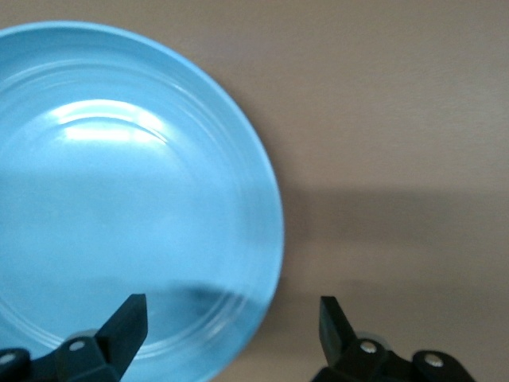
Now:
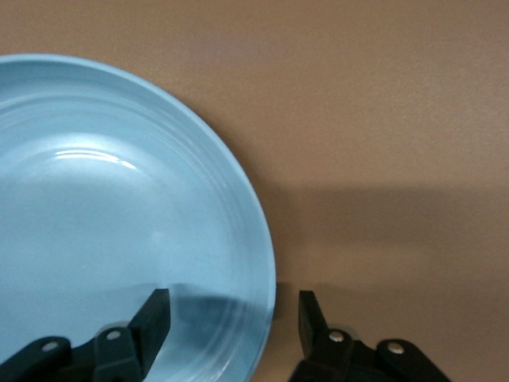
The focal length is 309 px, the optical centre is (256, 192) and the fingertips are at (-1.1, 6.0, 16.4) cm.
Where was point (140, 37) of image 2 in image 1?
[164, 12]
